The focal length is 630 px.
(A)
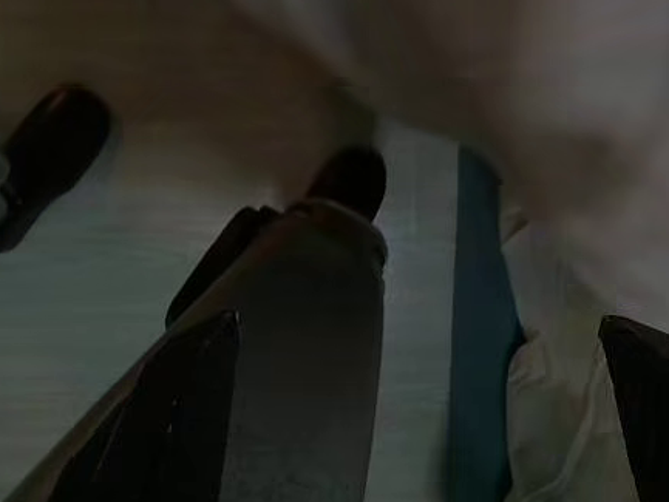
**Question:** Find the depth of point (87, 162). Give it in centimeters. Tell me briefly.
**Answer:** It's about 61cm away.

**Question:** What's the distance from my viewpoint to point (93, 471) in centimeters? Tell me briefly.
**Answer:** It's about 7cm away.

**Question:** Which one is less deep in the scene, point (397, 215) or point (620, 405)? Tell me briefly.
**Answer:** The nearer one is point (620, 405).

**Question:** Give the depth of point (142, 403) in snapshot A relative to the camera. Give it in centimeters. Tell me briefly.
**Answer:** 8cm or so.

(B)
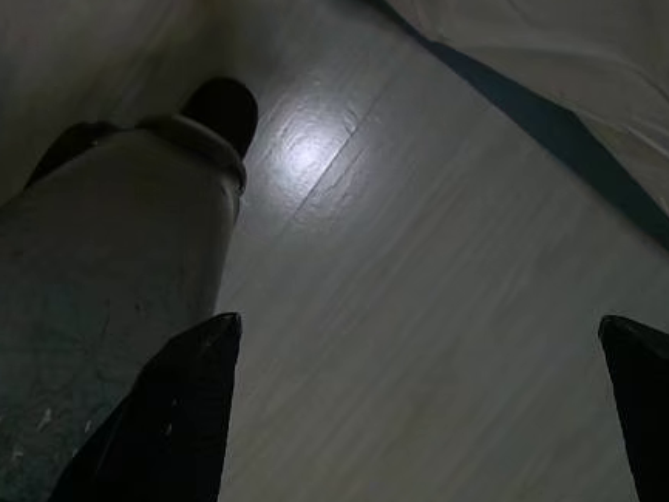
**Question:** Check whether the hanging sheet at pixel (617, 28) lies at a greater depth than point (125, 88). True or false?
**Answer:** false

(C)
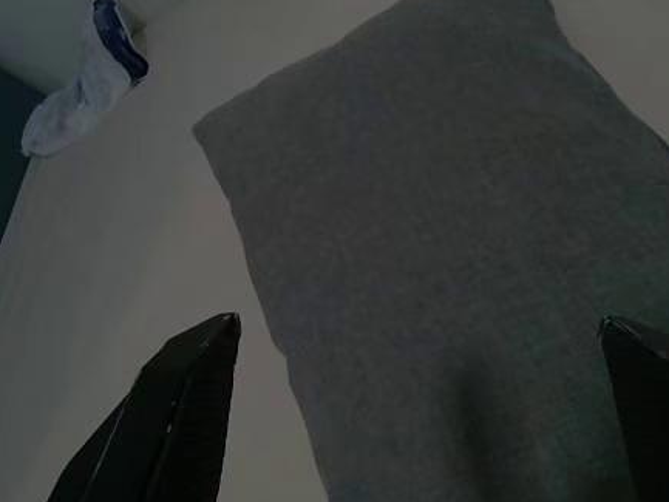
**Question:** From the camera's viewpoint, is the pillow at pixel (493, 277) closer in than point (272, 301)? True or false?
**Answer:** true

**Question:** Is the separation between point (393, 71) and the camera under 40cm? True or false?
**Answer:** true

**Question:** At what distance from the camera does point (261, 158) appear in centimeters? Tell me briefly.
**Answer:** 33cm from the camera.

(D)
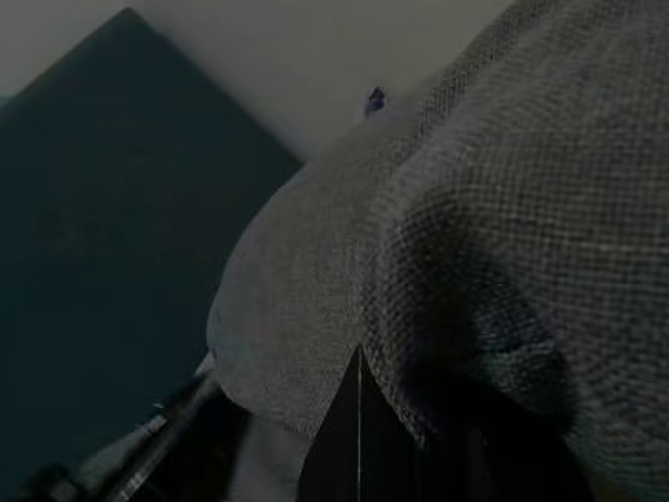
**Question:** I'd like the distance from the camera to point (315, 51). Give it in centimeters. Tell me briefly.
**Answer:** 88cm, roughly.

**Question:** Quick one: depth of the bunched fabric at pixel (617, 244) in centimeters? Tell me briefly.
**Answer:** It's 6cm away.

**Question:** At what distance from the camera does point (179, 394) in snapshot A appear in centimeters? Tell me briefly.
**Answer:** Looks like 9cm.

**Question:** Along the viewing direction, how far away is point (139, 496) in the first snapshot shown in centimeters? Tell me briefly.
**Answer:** Close to 7cm.

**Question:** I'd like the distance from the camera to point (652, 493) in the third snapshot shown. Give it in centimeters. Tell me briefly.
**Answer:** About 9cm from the camera.

